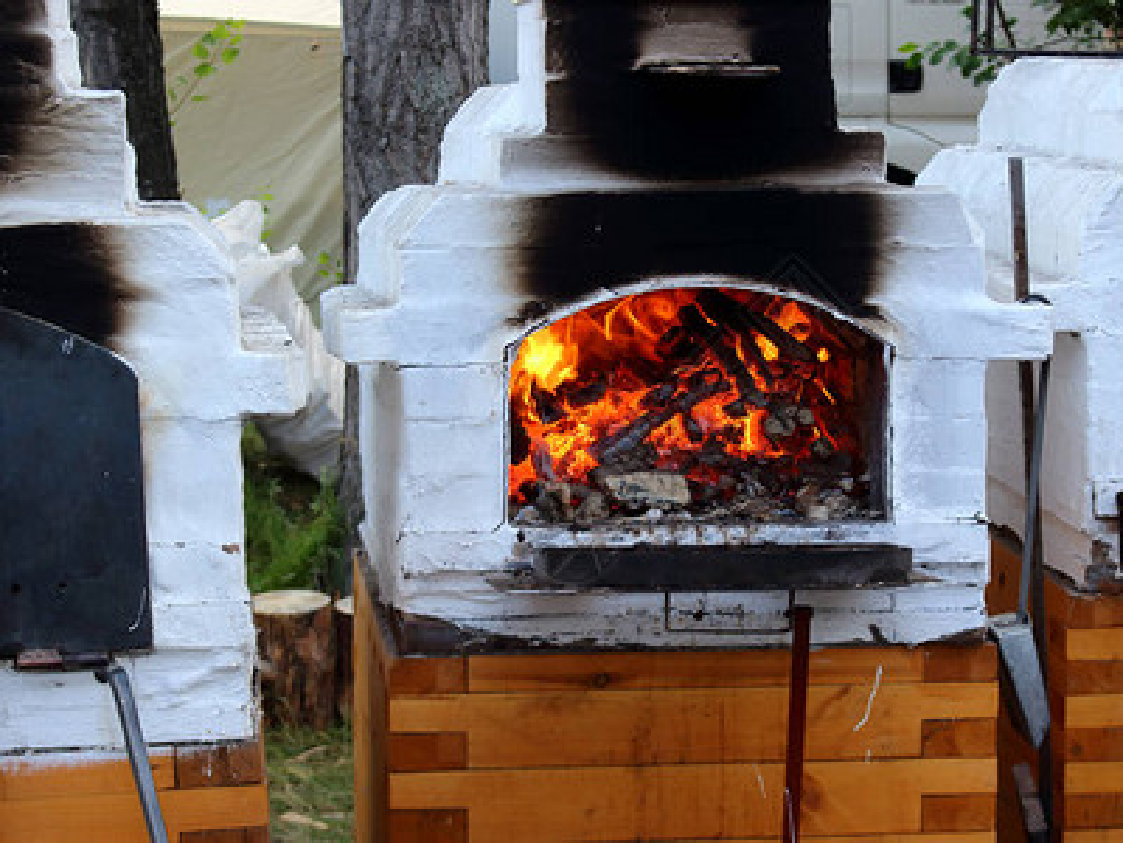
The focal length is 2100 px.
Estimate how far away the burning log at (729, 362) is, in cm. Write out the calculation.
Edges: (686, 307), (763, 406)
Actual span ≈ 26.5 cm
Span in pixels = √((763 − 686)² + (406 − 307)²) = 125 px
Depth = focal length × actual span / span in pixels = 2100 × 26.5 / 125 = 445.2 cm
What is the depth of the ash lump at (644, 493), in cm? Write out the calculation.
Edges: (604, 490), (690, 490)
Actual span ≈ 17.5 cm
Span in pixels = 690 − 604 = 86 px
Depth = focal length × actual span / span in pixels = 2100 × 17.5 / 86 = 427.3 cm
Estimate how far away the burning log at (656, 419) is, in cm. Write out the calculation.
Edges: (595, 461), (726, 382)
Actual span ≈ 31.9 cm
Span in pixels = √((726 − 595)² + (461 − 382)²) = 153 px
Depth = focal length × actual span / span in pixels = 2100 × 31.9 / 153 = 437.8 cm
